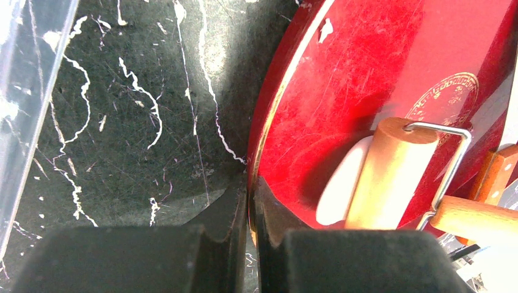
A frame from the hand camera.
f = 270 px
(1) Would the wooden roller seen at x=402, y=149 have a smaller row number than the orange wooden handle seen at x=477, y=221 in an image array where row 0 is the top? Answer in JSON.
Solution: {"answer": "yes"}
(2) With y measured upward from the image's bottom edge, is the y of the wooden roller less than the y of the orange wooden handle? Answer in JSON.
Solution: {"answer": "no"}
